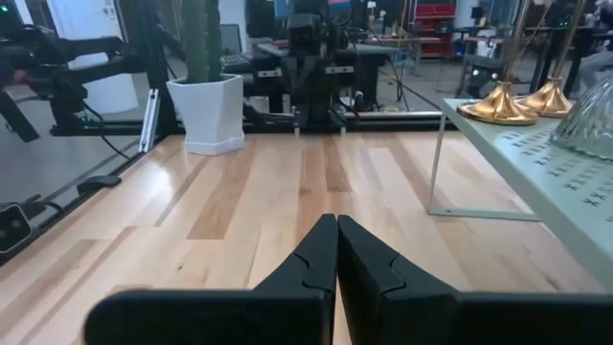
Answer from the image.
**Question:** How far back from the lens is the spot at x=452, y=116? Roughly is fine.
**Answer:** 32 centimetres

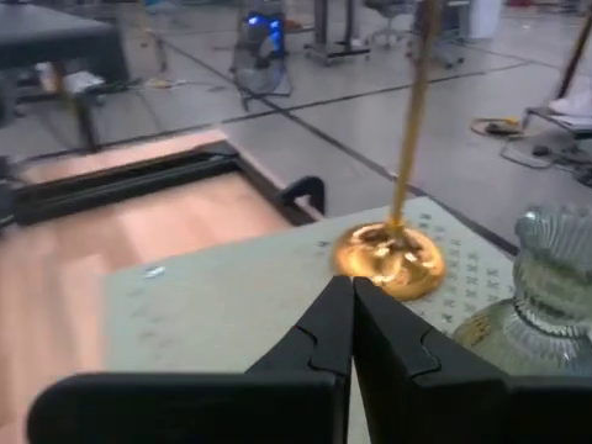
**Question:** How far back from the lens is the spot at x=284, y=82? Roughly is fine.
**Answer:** 398 centimetres

